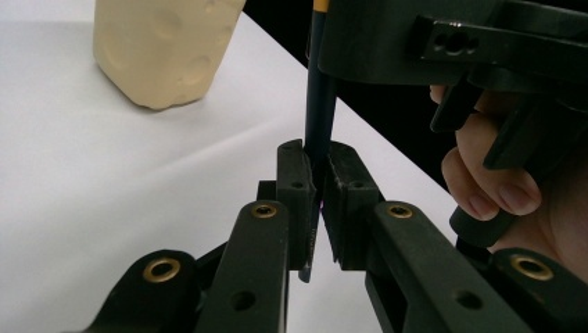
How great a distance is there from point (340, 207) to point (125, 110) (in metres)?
0.23

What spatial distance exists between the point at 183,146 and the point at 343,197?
201mm

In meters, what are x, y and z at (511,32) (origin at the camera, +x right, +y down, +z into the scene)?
(0.064, -0.039, 0.088)

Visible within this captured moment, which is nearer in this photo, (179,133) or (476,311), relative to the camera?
(476,311)

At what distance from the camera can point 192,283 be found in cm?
5.8

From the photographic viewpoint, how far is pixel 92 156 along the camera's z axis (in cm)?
20.6

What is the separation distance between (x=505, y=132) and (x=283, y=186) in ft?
0.32

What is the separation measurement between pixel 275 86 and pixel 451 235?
285 millimetres

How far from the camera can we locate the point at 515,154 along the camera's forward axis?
0.13 meters

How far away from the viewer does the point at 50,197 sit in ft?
0.58

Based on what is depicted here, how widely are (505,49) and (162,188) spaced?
0.690 feet

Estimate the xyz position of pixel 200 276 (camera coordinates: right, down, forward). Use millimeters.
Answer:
(-19, 23, 63)

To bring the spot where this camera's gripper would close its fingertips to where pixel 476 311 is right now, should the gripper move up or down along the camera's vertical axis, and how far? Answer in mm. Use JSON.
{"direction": "down", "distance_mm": 17}

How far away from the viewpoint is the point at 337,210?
0.09m

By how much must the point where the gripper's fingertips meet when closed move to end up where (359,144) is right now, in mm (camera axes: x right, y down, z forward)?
(79, -34, 285)

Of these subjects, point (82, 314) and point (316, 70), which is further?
point (82, 314)

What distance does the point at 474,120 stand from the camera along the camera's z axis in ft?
0.48

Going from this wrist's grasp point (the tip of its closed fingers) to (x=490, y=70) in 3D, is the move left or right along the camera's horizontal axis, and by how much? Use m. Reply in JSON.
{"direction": "right", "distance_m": 0.052}

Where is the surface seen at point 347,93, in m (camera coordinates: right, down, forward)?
(0.088, -0.116, 0.483)

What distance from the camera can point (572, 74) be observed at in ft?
0.30

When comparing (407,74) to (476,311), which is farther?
(407,74)

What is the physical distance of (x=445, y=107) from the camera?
0.14 meters

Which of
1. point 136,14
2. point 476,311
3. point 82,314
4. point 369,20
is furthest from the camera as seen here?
point 136,14

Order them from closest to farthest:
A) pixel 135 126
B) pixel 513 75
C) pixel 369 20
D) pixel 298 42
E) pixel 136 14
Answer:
pixel 369 20, pixel 513 75, pixel 136 14, pixel 135 126, pixel 298 42

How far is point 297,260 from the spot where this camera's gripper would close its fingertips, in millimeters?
34

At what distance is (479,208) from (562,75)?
3.10 inches

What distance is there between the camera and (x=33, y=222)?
164 millimetres
